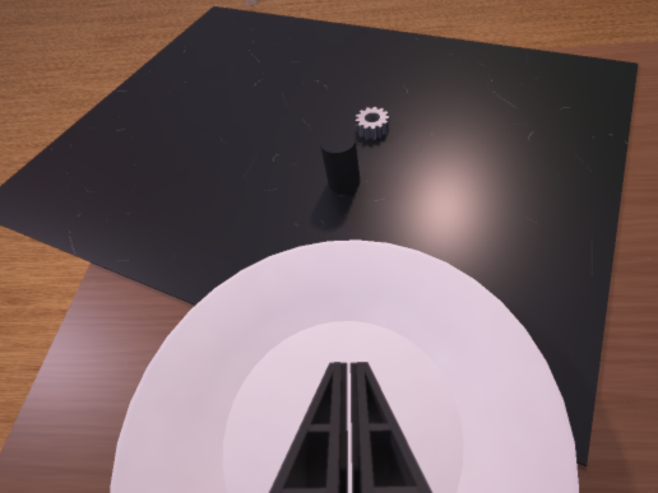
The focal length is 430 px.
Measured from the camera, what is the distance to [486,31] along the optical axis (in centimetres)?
210.6

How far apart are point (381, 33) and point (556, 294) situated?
338mm

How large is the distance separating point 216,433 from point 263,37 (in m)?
0.42

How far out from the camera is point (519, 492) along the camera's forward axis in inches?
7.52

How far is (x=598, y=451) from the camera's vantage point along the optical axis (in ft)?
0.69

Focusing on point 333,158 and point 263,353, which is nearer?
point 263,353

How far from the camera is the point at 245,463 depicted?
0.23m

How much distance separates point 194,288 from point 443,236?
0.17m

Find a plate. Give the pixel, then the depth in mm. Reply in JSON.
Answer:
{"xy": [273, 364], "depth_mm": 254}

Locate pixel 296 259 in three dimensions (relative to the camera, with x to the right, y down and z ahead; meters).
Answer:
(-0.021, 0.008, 0.274)

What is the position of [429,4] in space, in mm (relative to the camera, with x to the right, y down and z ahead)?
(555, -1344, 2331)

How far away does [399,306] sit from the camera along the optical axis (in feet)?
0.85

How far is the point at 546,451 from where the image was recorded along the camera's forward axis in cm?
19.4

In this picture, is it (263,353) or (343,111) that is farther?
(343,111)

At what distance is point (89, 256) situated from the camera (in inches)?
12.95

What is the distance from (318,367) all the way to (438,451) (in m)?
0.08

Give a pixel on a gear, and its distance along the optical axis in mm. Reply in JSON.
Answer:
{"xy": [372, 124], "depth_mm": 354}

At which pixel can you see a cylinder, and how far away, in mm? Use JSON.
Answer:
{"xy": [341, 161], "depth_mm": 302}

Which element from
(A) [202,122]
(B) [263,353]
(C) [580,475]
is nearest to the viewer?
(C) [580,475]

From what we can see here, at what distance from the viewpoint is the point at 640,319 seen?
9.58 inches
